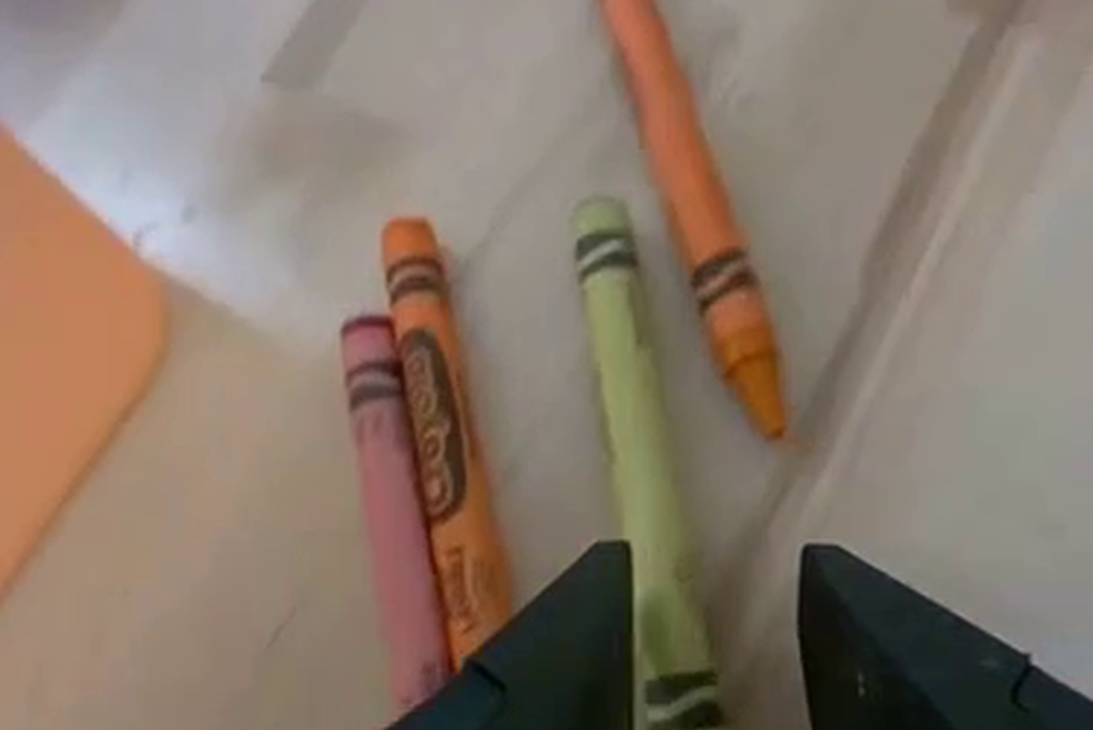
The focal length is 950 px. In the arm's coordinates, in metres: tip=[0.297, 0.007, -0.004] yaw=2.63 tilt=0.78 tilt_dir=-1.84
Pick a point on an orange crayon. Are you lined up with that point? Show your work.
Orange crayon: at (458, 499)
Spot straight below the gripper: (727, 595)
Gap right in the image ≈ -0.034 m
Gap up in the image ≈ 0.013 m
Image right, in the arm's axes = (cos(yaw), sin(yaw)) = (cos(2.63), sin(2.63)) = (-0.872, 0.490)
Image up, in the arm's axes = (-sin(yaw), cos(yaw)) = (-0.490, -0.872)
Move = gap right * image right + gap up * image up = -0.034 * (-0.872, 0.490) + 0.013 * (-0.490, -0.872) = (0.023, -0.028) m
Goal = tip + move = (0.297, 0.007) + (0.023, -0.028) = (0.320, -0.021) m
Length of the move = sqrt(0.023^2 + (-0.028)^2) = 0.036 m
Lined up (within 0.02 m)? 0.036 >= 0.02, so no
